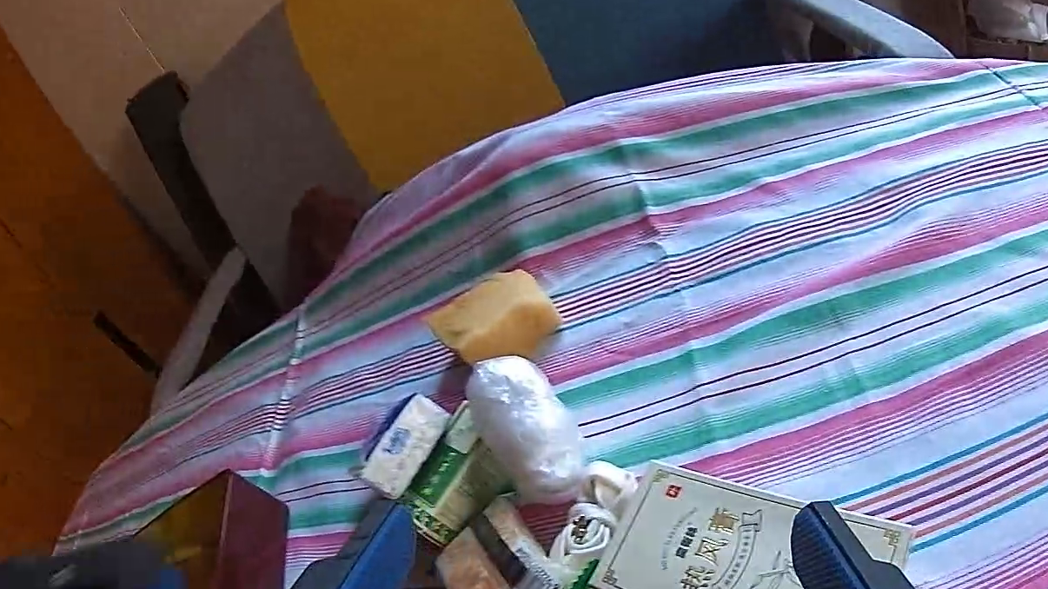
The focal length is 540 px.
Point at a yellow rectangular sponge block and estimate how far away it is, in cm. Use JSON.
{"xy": [507, 312], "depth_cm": 30.0}
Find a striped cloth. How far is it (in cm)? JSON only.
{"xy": [998, 308], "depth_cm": 20.8}
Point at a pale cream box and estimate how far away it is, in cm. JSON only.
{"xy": [699, 555], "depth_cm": 15.6}
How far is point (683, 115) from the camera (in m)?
0.361
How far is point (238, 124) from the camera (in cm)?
78.0
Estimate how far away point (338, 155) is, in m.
0.826
